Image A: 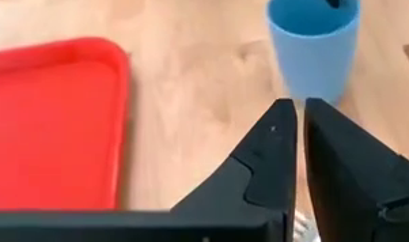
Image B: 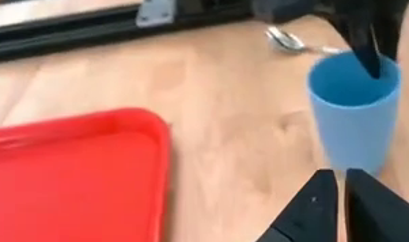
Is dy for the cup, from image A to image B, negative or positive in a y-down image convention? positive
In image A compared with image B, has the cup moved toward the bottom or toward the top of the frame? toward the top
